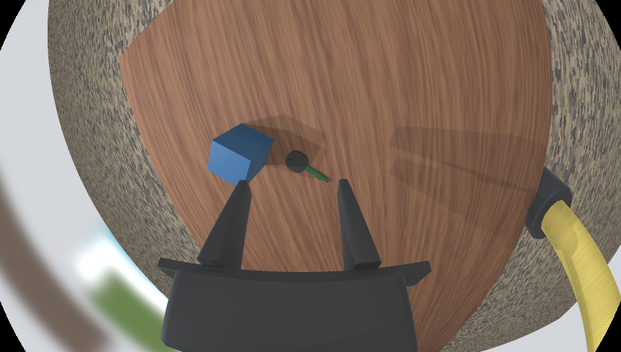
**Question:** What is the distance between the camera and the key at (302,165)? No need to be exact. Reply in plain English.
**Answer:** 21 centimetres or so.

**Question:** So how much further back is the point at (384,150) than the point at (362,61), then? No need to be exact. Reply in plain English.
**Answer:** The gap is 3 centimetres.

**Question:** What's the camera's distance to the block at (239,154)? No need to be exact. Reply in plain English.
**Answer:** I'd estimate 16 centimetres.

